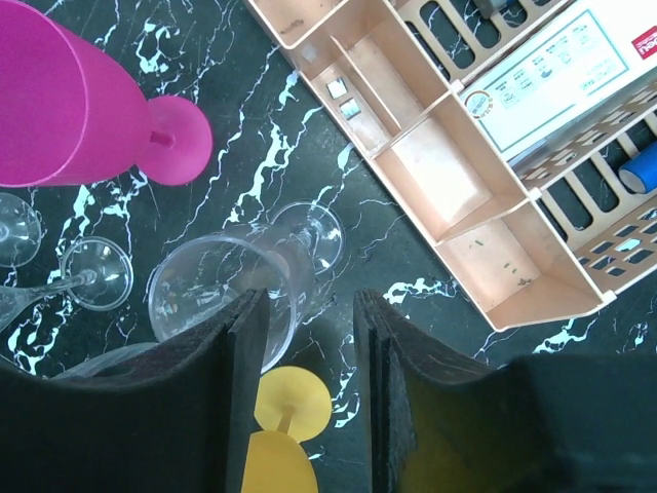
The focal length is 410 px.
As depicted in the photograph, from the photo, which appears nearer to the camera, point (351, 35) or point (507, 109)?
point (507, 109)

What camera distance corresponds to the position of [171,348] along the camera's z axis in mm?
86

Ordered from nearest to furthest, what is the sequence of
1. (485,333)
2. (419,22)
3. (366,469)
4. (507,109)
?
(507,109)
(419,22)
(485,333)
(366,469)

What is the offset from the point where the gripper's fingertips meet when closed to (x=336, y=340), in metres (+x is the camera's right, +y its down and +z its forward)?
(0.014, 0.063, 0.209)

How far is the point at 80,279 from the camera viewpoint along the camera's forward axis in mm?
344

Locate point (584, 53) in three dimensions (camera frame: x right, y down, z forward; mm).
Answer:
(145, -112, 227)

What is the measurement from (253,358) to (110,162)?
14.9 centimetres

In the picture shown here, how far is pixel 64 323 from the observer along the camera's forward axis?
379mm

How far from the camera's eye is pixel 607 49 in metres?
0.223

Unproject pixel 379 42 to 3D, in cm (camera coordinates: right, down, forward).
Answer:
(3.7, -15.4, 29.7)

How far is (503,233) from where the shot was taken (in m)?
0.329

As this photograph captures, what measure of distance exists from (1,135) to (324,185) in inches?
8.38

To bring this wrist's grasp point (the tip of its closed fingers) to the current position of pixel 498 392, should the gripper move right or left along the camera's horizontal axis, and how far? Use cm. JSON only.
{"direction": "right", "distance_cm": 2.6}

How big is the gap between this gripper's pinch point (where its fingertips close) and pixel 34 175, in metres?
0.171

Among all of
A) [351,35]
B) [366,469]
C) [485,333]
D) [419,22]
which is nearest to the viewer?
[351,35]

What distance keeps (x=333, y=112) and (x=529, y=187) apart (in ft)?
0.471

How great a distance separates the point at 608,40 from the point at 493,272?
17.7cm

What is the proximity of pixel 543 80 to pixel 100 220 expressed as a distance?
0.364 m

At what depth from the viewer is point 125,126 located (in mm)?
212

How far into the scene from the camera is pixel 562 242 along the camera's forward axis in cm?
24.4

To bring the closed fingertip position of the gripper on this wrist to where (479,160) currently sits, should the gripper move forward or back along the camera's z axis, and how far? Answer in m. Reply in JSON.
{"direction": "forward", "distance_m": 0.127}

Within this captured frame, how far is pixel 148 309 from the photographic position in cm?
37.1

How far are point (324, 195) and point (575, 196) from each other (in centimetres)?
20.2

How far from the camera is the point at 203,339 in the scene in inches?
3.60

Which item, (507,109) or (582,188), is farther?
(582,188)

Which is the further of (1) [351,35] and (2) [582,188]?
(2) [582,188]

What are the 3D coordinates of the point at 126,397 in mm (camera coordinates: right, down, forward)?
(-24, 17, 47)
